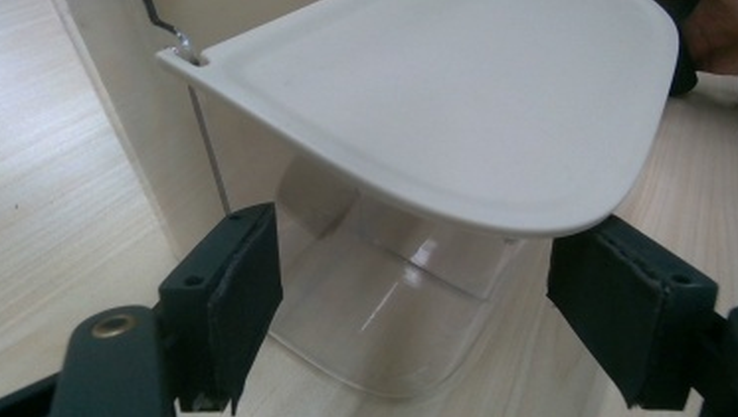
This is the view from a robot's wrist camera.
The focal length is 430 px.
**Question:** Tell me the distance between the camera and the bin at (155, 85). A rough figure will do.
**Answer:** 4 in

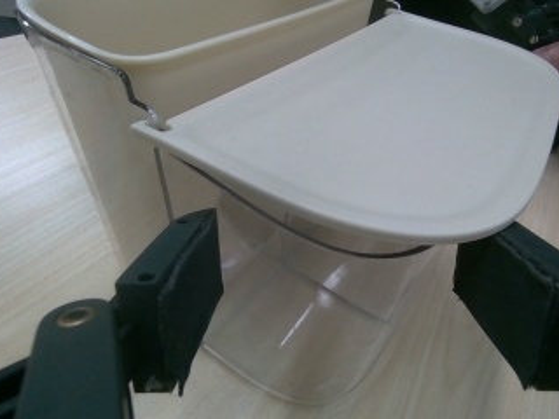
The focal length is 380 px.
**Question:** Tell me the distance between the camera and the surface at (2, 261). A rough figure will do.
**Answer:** 8 in

